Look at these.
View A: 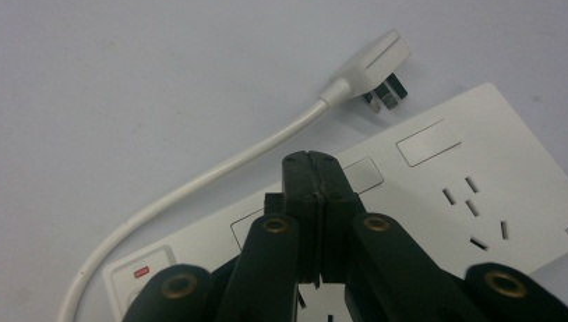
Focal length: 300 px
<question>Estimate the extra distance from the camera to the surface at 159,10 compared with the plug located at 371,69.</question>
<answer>59mm</answer>
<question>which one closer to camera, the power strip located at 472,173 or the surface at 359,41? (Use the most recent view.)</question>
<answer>the power strip located at 472,173</answer>
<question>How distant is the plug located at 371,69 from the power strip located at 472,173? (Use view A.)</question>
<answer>69mm</answer>
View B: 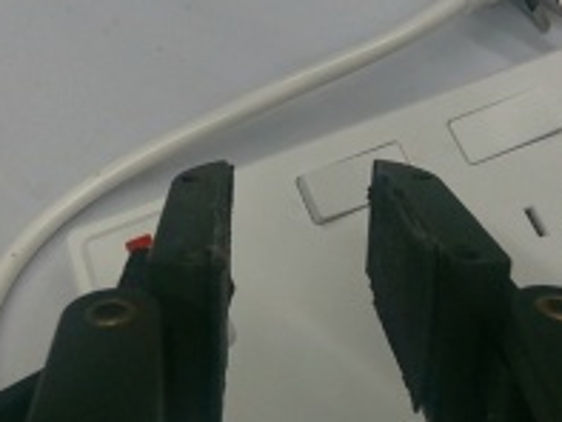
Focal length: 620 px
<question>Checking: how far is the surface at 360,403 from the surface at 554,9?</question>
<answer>143mm</answer>
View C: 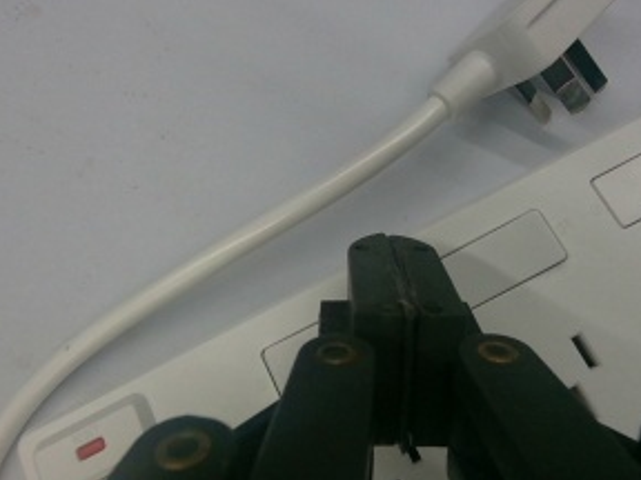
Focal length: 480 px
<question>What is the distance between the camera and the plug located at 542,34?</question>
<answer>114mm</answer>
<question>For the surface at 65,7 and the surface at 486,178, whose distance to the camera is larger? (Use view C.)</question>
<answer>the surface at 65,7</answer>
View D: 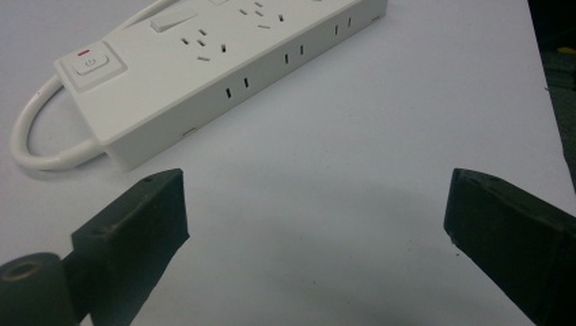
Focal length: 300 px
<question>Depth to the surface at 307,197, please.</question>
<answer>143mm</answer>
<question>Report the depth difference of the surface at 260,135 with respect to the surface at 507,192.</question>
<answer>90mm</answer>
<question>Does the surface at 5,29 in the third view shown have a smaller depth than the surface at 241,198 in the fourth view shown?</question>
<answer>no</answer>
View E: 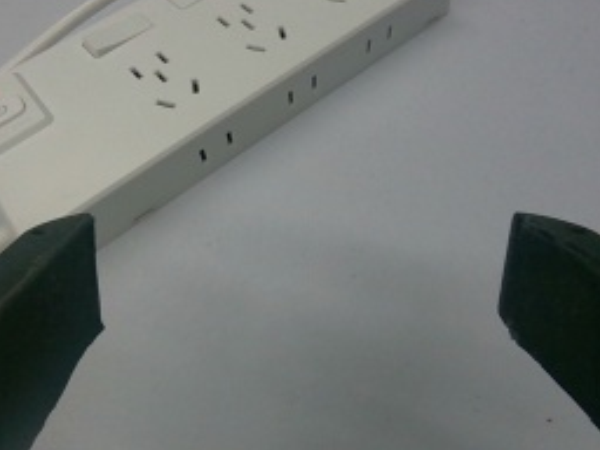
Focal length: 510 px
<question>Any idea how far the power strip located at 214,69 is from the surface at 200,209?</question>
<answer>56mm</answer>
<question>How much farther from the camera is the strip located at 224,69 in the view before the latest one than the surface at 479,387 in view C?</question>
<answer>98mm</answer>
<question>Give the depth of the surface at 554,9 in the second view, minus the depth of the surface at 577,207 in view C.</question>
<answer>93mm</answer>
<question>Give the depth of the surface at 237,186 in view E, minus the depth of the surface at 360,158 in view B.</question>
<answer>33mm</answer>
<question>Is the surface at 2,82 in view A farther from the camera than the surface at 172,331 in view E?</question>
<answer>yes</answer>
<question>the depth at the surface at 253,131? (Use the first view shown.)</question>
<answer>180mm</answer>
